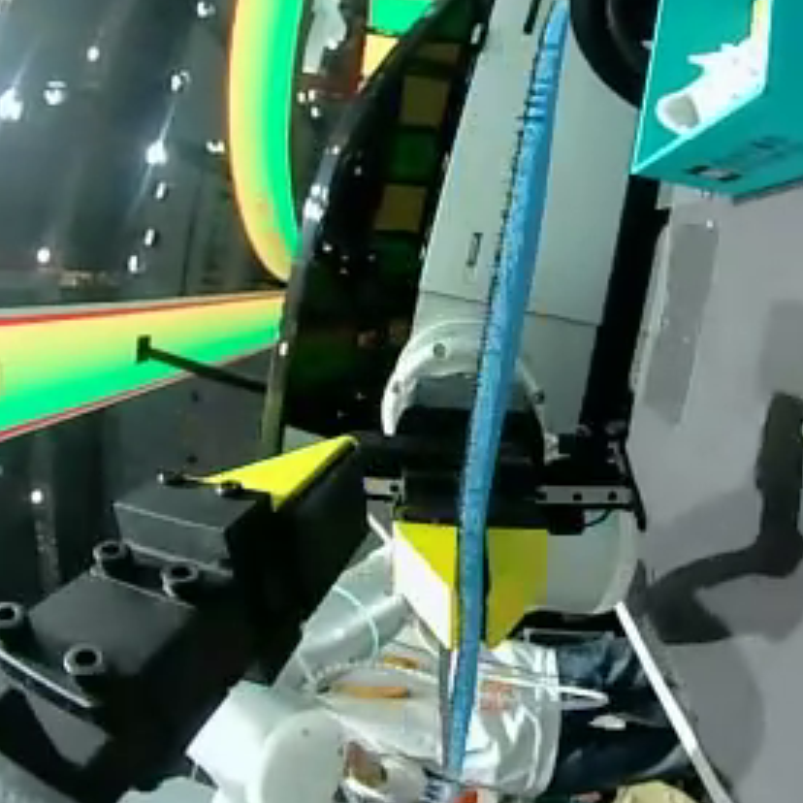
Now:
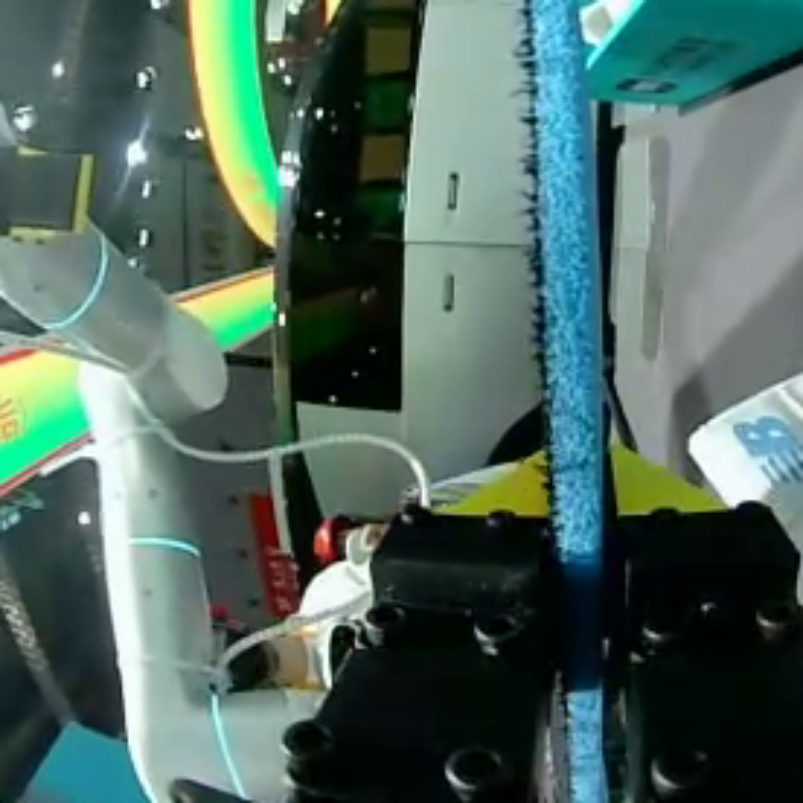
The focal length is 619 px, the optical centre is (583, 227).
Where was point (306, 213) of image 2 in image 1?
[321, 248]
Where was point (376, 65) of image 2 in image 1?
[409, 115]
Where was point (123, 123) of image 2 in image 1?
[148, 121]
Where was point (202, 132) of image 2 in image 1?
[223, 147]
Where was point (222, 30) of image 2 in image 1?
[261, 51]
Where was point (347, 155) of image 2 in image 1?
[366, 199]
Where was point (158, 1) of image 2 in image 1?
[204, 9]
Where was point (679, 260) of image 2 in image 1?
[713, 336]
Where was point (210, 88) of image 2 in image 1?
[240, 106]
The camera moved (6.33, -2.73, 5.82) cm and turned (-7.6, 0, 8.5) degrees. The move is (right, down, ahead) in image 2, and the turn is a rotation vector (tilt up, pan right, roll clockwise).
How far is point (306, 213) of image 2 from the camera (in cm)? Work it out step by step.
Match in image 1: (321, 248)
Lens distortion: too large to triangulate
Depth by eye ≈ 251.0 cm
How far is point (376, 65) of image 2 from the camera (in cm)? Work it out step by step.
Match in image 1: (409, 115)
Lens distortion: too large to triangulate
Depth by eye ≈ 252.4 cm
